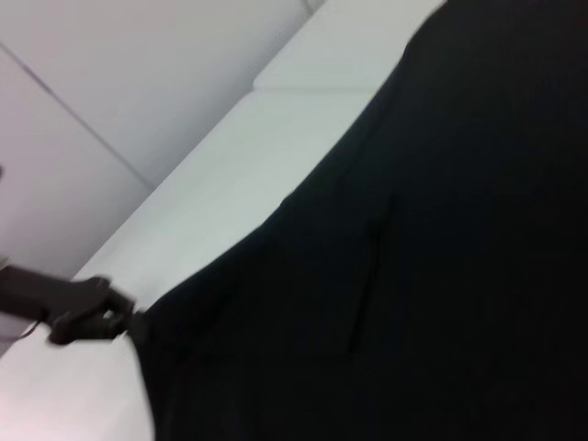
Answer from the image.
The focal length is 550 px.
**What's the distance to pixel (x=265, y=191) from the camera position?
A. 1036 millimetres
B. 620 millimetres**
B

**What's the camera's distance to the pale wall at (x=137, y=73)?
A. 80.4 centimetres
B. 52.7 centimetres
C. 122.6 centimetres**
A

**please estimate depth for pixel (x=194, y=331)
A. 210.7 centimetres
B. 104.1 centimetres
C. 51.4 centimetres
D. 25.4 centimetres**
C

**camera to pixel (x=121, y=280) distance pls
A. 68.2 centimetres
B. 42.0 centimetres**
A

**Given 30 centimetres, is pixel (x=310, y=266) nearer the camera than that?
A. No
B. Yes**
A

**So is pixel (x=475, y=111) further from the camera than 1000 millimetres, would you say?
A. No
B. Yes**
A

